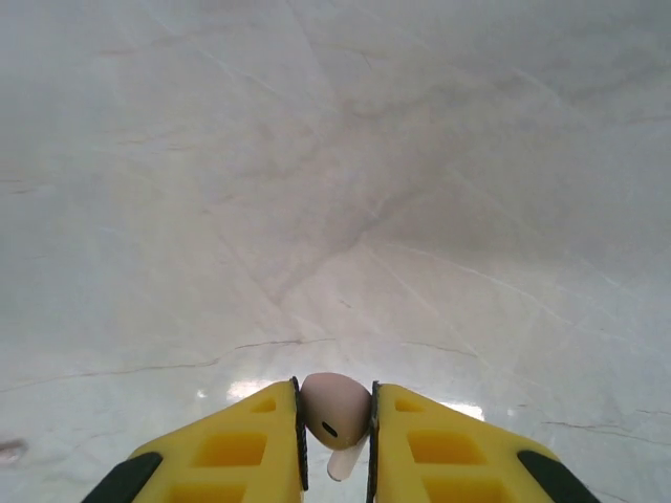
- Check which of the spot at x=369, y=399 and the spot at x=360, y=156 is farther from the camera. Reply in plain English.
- Seen from the camera, of the spot at x=369, y=399 and the spot at x=360, y=156 the further one is the spot at x=360, y=156.
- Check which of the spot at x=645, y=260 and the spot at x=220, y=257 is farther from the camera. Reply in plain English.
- Seen from the camera, of the spot at x=645, y=260 and the spot at x=220, y=257 the further one is the spot at x=220, y=257.
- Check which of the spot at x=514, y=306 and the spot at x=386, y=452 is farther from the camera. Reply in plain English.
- Seen from the camera, of the spot at x=514, y=306 and the spot at x=386, y=452 the further one is the spot at x=514, y=306.
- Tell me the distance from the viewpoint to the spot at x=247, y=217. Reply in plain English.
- Measured from the camera, the spot at x=247, y=217 is 14.7 centimetres away.
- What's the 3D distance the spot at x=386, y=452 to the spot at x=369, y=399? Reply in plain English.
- The spot at x=386, y=452 and the spot at x=369, y=399 are 2.0 centimetres apart.
